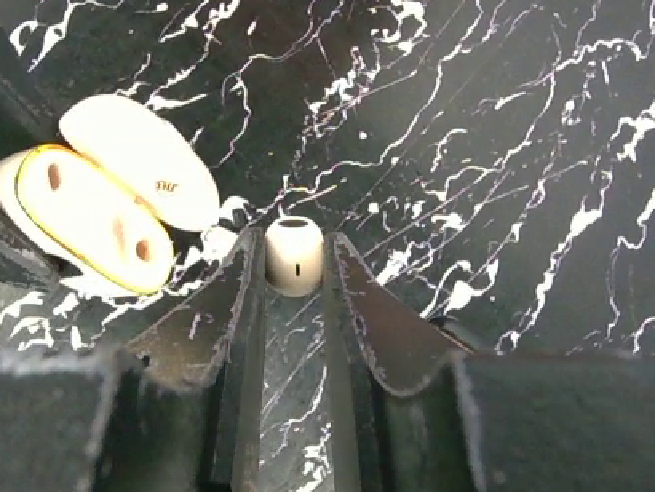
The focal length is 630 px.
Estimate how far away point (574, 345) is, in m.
0.417
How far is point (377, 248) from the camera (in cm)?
40.1
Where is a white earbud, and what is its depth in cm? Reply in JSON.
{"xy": [293, 238], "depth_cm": 14.4}
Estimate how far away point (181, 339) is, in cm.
8.5
